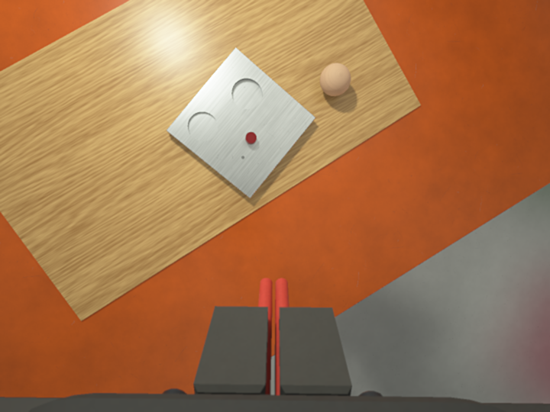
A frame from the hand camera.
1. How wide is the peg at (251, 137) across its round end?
0.6 inches
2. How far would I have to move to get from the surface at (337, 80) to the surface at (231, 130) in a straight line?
5.8 inches
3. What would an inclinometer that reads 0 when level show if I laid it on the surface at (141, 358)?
0 degrees
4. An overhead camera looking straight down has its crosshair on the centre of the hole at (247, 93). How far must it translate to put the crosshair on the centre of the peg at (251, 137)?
2.3 inches
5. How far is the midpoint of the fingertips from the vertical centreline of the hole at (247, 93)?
6.4 inches
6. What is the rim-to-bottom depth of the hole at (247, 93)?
0.2 inches
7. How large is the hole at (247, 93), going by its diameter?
1.6 inches
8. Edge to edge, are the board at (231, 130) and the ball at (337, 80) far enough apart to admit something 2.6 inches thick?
No
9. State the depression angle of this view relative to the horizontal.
83 degrees
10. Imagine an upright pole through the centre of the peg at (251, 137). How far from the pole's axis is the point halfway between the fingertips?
4.2 inches
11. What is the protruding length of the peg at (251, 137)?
0.4 inches
